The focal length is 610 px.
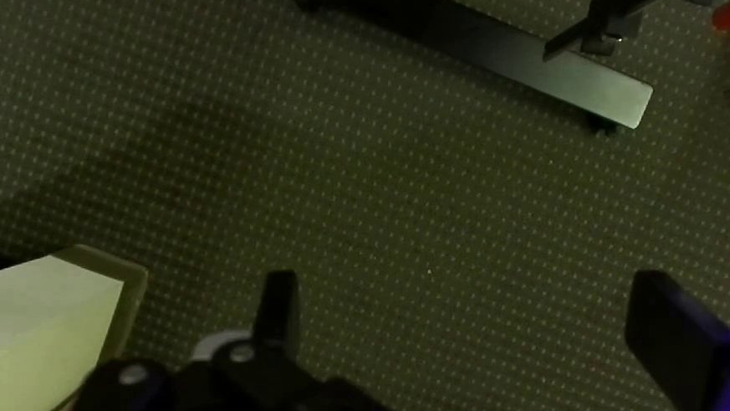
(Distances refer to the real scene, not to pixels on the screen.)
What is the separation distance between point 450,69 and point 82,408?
1.089m

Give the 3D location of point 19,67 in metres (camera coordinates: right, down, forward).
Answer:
(-0.622, -0.248, 1.102)

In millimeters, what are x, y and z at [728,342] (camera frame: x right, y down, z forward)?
(74, 28, 126)

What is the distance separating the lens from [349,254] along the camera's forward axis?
45.21 inches

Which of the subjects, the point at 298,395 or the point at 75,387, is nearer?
the point at 298,395

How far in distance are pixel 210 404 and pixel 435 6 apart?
3.400 ft

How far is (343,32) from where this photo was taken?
1120 mm

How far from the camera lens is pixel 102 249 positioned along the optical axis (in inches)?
44.52

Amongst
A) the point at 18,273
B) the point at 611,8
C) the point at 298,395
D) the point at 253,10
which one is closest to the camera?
the point at 298,395

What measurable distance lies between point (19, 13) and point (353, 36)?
0.596 m

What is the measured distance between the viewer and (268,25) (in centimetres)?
111.5

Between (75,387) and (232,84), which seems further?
(232,84)

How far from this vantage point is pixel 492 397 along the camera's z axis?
117.9 cm

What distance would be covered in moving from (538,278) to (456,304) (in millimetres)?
163

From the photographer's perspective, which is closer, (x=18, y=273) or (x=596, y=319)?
(x=18, y=273)

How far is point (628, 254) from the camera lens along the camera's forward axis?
1.161 m

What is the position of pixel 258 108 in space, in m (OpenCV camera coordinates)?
(-0.194, -0.177, 1.124)

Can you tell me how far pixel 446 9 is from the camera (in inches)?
41.91

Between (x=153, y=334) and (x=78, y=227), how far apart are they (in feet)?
0.798

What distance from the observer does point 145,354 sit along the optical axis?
45.31 inches

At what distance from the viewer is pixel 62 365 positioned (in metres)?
0.871

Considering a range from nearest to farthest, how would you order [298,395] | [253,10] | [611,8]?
[298,395] → [611,8] → [253,10]

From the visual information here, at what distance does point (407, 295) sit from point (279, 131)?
1.273 ft
